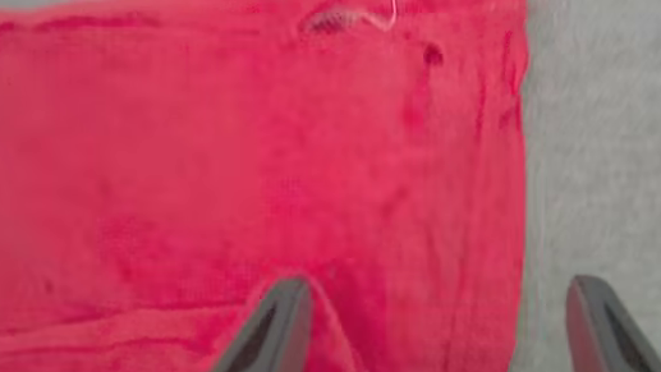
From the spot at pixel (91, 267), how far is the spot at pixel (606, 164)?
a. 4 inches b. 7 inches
b.

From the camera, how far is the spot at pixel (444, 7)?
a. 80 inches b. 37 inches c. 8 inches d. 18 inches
c.

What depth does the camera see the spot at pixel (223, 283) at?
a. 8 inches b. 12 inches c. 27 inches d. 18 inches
a.

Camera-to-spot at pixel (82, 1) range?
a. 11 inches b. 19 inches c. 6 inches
a.

